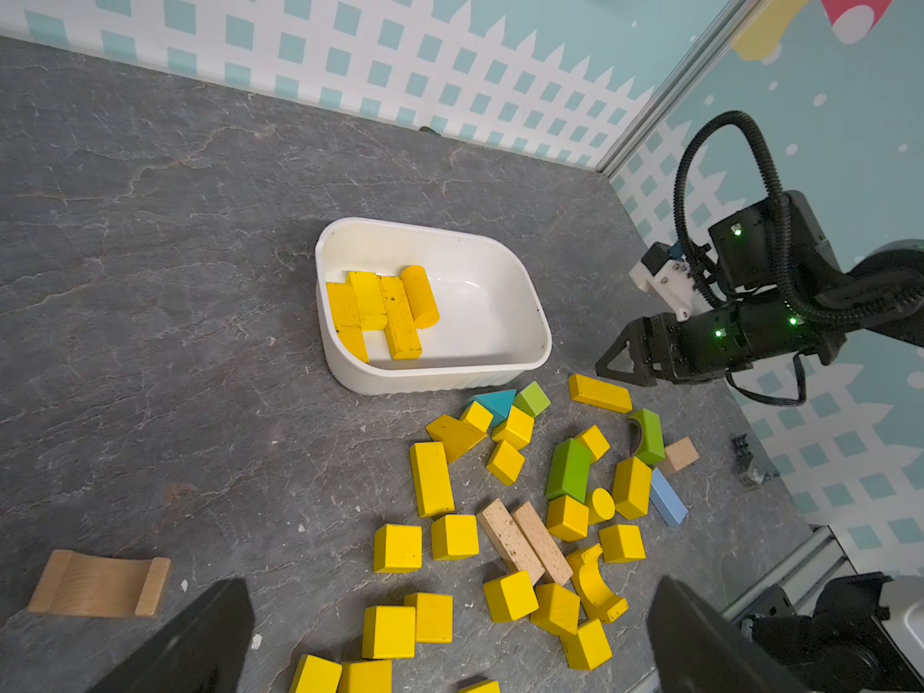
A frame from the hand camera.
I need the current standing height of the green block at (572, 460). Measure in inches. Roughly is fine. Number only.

1

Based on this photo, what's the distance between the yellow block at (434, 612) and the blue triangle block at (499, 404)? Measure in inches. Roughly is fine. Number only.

8

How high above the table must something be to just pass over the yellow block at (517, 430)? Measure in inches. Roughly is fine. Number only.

1

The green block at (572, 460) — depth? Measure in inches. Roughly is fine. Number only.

18

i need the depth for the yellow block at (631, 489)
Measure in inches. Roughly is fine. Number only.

18

